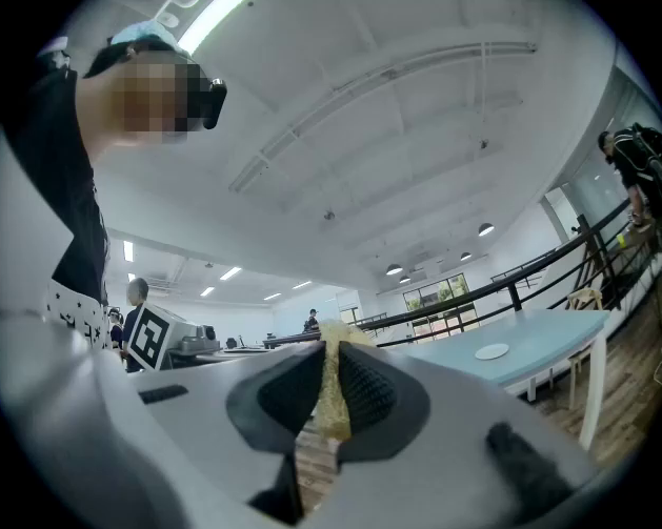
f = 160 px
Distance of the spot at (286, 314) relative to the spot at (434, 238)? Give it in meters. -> 6.93 meters
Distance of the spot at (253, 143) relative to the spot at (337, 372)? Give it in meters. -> 2.59 meters
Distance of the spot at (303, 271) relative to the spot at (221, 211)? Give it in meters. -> 1.99 meters
